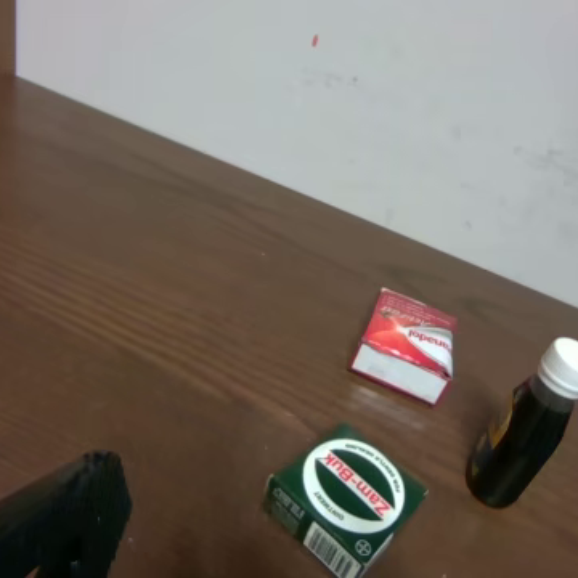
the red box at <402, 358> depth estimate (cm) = 36.6
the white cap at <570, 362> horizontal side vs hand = right
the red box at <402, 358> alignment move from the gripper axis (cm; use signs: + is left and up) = [-2.7, -13.2]
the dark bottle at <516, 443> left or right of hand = right
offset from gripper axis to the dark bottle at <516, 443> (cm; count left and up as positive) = [-8.8, -13.9]
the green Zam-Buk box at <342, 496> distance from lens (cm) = 25.8
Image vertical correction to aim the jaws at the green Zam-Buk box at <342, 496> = down
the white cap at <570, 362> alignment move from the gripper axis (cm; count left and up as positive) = [-11.1, -8.4]
